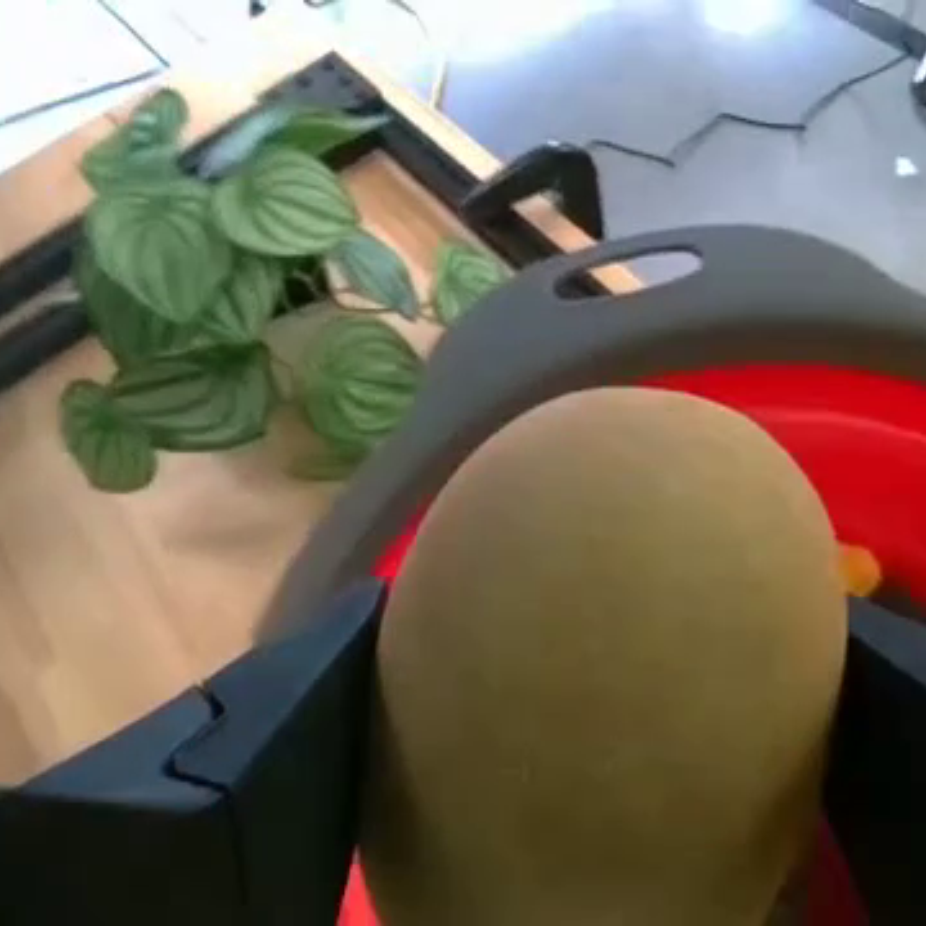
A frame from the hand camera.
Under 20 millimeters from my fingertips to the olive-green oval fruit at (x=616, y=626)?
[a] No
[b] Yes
a
